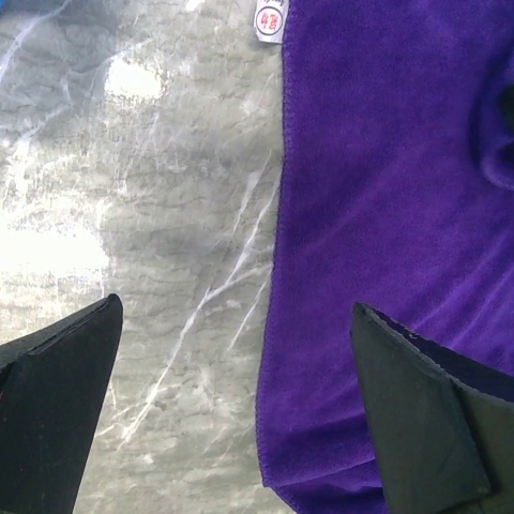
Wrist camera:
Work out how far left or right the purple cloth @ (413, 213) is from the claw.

10 cm to the right

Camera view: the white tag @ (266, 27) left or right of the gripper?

Right

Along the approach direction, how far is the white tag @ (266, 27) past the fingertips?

Approximately 14 cm

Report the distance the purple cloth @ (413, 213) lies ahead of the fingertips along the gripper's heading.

Approximately 10 cm

